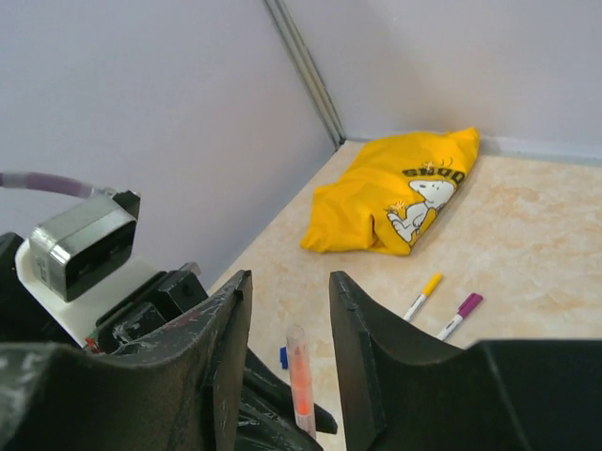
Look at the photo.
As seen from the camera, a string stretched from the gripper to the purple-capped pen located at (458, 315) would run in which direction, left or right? right
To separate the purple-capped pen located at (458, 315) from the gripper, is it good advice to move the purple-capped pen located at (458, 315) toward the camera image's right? yes
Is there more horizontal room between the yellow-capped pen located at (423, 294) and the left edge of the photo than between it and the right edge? yes
